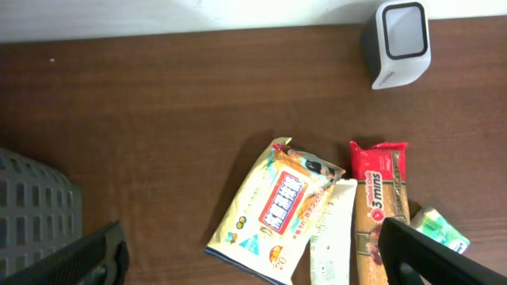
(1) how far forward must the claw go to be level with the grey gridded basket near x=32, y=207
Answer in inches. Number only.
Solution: 6.0
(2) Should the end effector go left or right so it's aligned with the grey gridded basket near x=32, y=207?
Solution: left
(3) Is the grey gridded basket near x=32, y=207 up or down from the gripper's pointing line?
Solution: down
